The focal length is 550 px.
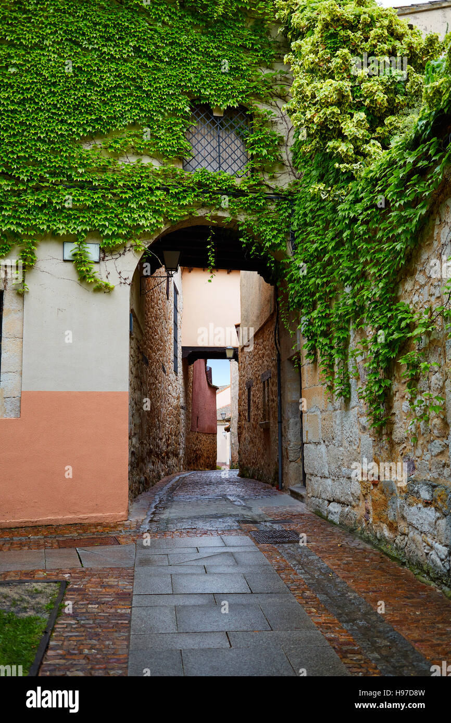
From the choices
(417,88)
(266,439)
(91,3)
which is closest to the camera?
(417,88)

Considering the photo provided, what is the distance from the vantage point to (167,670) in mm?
2566

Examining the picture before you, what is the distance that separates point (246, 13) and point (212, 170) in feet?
7.09

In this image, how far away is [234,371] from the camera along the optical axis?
21.9 meters

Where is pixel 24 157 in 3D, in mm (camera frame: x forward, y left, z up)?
(6426, 2359, 2396)

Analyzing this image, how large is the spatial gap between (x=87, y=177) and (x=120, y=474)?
3532 millimetres

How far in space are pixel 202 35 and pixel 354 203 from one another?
148 inches

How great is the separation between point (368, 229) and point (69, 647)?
392 cm

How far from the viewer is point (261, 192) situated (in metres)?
7.08

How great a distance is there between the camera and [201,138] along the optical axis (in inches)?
286

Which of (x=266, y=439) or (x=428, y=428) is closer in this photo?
(x=428, y=428)

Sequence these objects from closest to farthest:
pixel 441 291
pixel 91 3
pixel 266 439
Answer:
pixel 441 291 < pixel 91 3 < pixel 266 439

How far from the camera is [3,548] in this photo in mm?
5109

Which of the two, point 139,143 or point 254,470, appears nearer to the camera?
point 139,143

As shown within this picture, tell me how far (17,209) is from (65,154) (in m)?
0.87

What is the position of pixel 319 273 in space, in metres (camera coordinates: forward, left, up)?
(6.16, -1.06, 0.99)

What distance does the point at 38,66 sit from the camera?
6.57 m

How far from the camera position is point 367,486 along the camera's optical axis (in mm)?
5012

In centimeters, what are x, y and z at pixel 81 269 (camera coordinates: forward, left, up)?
(646, 170, 108)

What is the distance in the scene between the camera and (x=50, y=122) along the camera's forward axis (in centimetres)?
652

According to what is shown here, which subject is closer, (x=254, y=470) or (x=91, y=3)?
(x=91, y=3)

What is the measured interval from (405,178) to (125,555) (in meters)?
3.84

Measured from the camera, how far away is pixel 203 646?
2.84 metres
